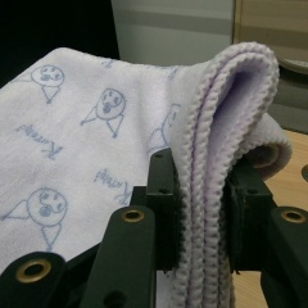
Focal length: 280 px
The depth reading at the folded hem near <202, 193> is eighty-three millimetres.
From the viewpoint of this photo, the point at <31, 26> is one thousand eighty-two millimetres away.
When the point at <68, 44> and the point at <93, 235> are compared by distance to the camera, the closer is the point at <93, 235>.
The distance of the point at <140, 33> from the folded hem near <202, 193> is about one thousand six hundred twelve millimetres.
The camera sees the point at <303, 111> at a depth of one thousand four hundred forty-four millimetres.
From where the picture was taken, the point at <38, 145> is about one hundred thirty-five millimetres away.
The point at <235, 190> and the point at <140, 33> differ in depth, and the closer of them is the point at <235, 190>.
